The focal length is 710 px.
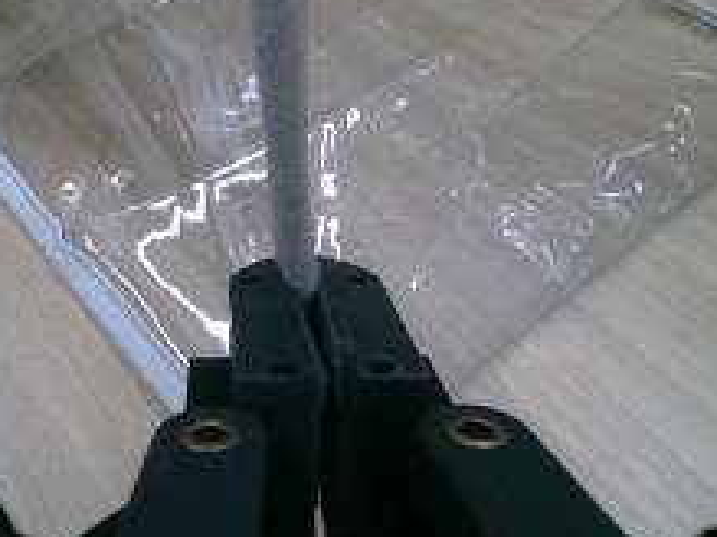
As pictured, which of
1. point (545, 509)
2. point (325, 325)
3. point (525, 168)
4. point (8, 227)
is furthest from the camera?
point (525, 168)

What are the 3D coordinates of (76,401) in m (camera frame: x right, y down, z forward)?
(-0.078, 0.037, 0.188)

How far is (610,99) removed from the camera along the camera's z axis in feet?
0.865

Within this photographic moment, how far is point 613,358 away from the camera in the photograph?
0.682 ft

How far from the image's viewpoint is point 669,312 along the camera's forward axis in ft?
0.712

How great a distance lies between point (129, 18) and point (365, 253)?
0.148 metres

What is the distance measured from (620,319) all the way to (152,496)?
0.584 ft

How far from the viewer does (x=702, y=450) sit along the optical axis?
7.69 inches

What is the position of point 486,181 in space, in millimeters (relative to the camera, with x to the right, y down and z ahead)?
(40, -28, 240)

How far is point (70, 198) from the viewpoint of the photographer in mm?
226

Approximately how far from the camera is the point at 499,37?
279mm

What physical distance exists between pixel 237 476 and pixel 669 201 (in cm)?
20.9

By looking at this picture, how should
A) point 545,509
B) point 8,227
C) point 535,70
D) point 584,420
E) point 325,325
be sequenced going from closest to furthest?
point 545,509
point 325,325
point 584,420
point 8,227
point 535,70

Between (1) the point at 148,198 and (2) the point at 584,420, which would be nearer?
(2) the point at 584,420

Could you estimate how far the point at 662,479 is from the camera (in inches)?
7.49

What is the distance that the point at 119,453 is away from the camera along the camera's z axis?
0.593ft

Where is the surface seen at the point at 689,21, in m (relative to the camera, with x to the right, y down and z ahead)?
(0.122, -0.093, 0.289)

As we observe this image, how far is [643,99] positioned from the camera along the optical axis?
0.868 ft

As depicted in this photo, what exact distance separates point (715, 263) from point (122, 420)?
0.177 meters

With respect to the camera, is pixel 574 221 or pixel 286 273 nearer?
pixel 286 273

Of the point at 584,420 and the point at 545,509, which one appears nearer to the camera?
the point at 545,509

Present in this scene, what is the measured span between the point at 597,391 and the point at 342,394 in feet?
0.449
